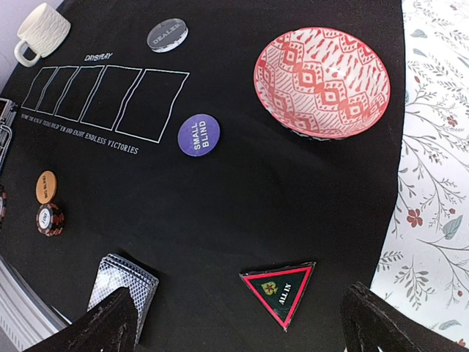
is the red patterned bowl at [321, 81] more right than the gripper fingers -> Yes.
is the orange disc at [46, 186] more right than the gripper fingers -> No.
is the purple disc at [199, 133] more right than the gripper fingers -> No.
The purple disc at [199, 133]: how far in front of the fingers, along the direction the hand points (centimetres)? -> 18.6 cm.
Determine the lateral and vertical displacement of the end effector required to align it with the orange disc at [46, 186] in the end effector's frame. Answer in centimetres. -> Left 27.2 cm, down 5.1 cm.
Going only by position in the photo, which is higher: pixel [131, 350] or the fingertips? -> The fingertips.
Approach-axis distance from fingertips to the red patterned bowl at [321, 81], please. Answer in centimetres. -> 19.0 cm.
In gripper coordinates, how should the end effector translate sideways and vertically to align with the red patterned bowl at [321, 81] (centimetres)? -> Right 8.7 cm, up 7.4 cm.
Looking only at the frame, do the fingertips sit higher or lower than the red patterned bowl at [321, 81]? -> Lower.
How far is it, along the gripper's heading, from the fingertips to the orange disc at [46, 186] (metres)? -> 0.191 m.
